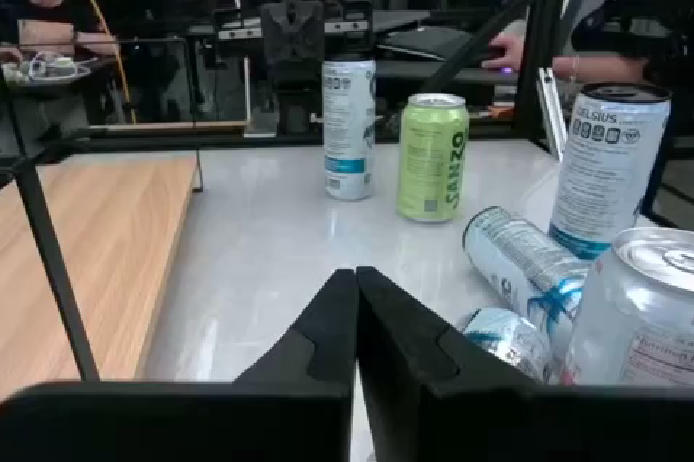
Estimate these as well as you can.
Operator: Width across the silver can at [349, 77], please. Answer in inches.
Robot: Approximately 2.1 inches.
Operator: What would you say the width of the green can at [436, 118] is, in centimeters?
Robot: The green can at [436, 118]: about 6.0 centimeters.
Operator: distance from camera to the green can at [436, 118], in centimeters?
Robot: It's 43.7 centimeters away.
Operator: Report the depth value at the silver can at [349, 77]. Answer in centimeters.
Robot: Looks like 48.5 centimeters.
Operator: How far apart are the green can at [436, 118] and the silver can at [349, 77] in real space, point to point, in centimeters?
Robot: The distance is about 10.4 centimeters.
